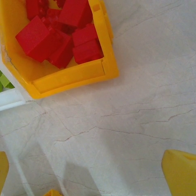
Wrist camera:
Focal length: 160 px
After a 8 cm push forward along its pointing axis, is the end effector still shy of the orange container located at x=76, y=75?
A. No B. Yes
B. Yes
